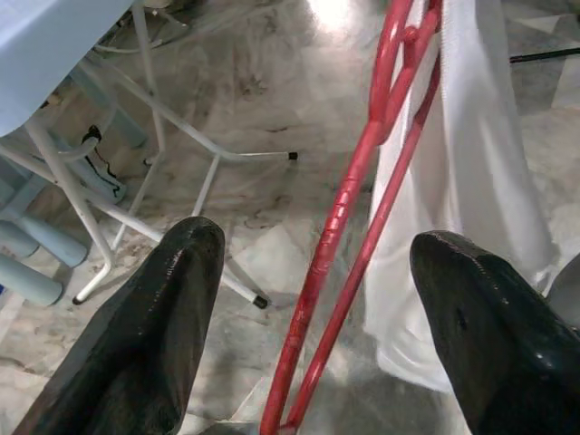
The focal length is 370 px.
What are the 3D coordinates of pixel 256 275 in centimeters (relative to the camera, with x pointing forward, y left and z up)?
(97.3, 9.2, -15.4)

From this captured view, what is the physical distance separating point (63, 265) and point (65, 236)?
0.339ft

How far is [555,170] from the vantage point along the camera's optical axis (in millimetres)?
929

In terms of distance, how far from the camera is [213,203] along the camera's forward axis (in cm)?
116.8

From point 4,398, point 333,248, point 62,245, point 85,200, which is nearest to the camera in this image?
point 333,248

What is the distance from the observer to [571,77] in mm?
1088

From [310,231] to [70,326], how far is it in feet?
2.435

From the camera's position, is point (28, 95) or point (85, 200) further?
point (85, 200)

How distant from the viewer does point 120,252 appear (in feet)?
3.760

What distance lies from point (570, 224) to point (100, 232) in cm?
111.1

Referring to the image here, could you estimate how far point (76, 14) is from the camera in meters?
0.317

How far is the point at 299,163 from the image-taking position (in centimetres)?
117.0

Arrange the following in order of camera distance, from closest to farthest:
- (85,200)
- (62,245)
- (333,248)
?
(333,248), (85,200), (62,245)

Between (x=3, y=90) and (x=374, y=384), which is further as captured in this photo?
(x=374, y=384)

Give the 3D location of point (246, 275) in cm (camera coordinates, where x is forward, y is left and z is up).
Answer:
(98.1, 12.2, -15.6)

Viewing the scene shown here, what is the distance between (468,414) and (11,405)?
1250mm

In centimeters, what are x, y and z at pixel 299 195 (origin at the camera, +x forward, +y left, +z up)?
(109.2, -2.4, 6.8)

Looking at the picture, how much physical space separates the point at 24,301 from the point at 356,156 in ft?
4.490

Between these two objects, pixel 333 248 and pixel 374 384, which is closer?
pixel 333 248

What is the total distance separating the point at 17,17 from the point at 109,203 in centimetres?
55.2

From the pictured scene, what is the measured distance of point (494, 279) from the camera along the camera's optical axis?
0.220 ft

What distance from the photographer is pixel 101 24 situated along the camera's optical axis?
339mm

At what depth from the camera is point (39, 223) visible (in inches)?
43.13
